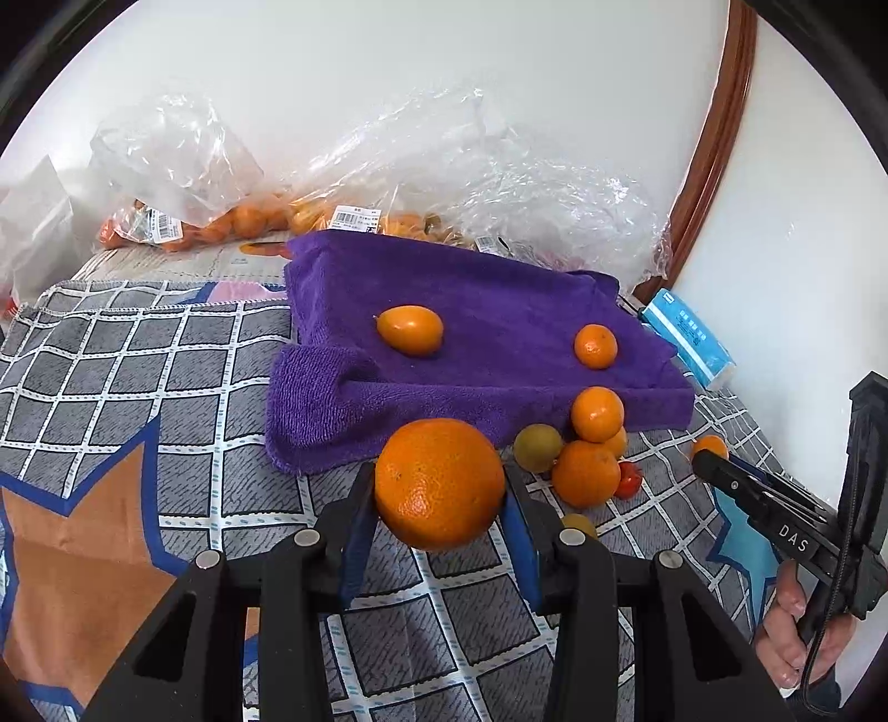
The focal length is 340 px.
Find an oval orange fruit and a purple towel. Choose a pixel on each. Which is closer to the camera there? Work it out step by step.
Oval orange fruit: at (439, 487), depth ≈ 9.2 cm
Purple towel: at (506, 369), depth ≈ 24.5 cm
Comparison: 9.2 < 24.5
Answer: oval orange fruit
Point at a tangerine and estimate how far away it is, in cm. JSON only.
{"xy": [593, 342], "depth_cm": 27.7}
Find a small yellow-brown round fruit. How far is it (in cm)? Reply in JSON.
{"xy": [538, 442], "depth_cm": 17.4}
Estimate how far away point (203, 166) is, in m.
0.174
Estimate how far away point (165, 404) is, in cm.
13.9
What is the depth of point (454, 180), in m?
0.368
